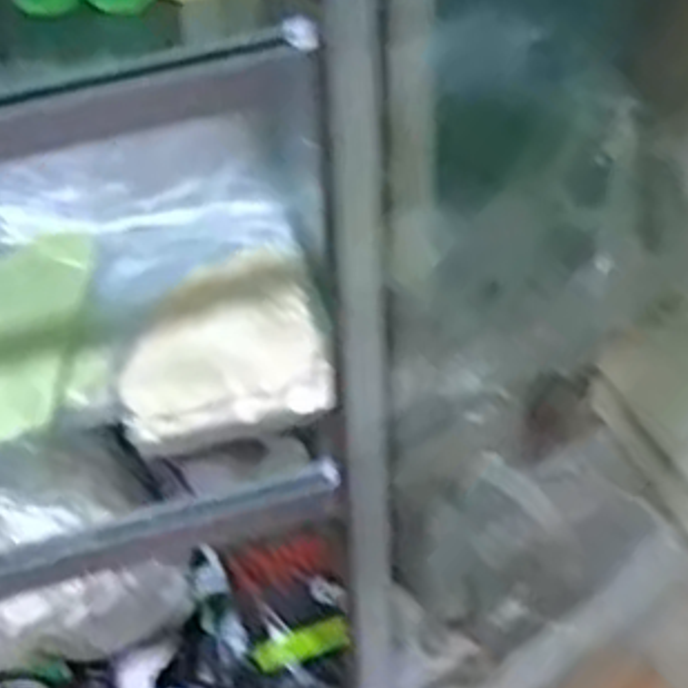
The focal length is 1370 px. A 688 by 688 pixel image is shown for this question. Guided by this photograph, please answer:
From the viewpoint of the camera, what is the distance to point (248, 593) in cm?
68.6

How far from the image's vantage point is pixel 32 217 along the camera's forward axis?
652 millimetres

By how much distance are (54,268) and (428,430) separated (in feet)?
0.841

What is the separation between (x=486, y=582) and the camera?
0.786m

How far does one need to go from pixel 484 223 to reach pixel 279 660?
0.318 meters

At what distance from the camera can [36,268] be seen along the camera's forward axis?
0.636 m

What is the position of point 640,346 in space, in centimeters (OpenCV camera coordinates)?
(19.0, 0.0, 92.6)

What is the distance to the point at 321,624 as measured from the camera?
27.26 inches

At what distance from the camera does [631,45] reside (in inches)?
35.74

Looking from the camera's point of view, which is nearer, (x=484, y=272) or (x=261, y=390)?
(x=261, y=390)

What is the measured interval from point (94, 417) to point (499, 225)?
34.3cm

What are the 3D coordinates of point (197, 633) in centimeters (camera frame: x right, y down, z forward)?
(-7.8, 15.1, 72.6)

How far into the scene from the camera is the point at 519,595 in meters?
0.788

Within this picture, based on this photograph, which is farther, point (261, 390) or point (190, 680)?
point (190, 680)

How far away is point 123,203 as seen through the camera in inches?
26.32

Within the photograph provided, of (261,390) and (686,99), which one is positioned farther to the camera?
(686,99)

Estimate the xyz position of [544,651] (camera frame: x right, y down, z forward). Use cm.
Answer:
(10.6, 16.5, 77.6)

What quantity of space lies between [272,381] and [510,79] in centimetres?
24.6

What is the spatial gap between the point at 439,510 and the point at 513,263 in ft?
0.525

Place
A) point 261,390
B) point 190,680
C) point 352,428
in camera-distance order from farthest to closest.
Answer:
point 190,680 → point 261,390 → point 352,428

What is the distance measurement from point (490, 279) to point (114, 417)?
31.8 cm

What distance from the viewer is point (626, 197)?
847mm

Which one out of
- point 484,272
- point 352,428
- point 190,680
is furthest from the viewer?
point 484,272
